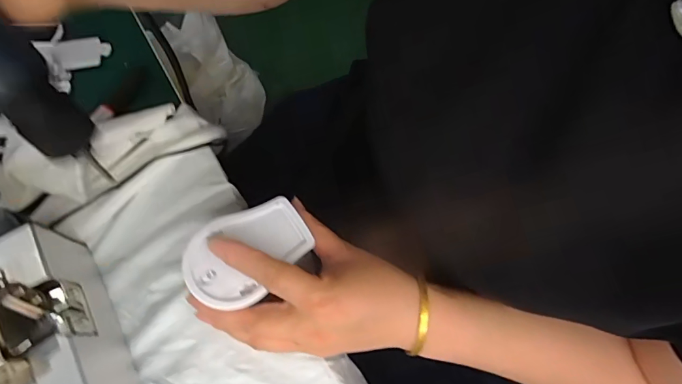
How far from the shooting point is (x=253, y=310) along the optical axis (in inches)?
11.16

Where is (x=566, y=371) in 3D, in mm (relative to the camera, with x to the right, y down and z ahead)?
(162, 130, 319)

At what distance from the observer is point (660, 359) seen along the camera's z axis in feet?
0.94

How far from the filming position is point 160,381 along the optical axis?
0.996 feet

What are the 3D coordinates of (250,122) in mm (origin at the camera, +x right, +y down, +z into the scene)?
(-217, -166, 1009)

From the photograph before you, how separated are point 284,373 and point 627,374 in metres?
0.24

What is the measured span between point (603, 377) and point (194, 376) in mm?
292

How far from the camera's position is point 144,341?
31.7 centimetres

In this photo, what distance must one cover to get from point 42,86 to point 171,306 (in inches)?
7.39

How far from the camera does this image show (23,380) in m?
0.23

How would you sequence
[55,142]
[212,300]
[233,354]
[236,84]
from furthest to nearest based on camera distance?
[236,84] > [233,354] > [212,300] > [55,142]

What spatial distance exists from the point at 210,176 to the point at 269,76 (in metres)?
0.95

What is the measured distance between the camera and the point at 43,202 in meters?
0.33

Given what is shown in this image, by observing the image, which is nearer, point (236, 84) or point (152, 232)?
point (152, 232)

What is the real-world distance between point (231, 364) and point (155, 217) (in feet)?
0.43

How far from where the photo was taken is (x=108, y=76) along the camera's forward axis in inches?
15.36

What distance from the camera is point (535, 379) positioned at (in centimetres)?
33.3

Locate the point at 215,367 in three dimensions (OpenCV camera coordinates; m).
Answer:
(-0.092, 0.128, 0.311)

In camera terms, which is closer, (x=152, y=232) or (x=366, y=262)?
(x=366, y=262)

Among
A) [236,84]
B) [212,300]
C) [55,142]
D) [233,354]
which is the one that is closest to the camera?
[55,142]

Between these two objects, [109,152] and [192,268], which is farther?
[109,152]

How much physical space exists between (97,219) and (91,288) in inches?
2.09

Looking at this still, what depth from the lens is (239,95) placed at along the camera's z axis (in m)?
0.95
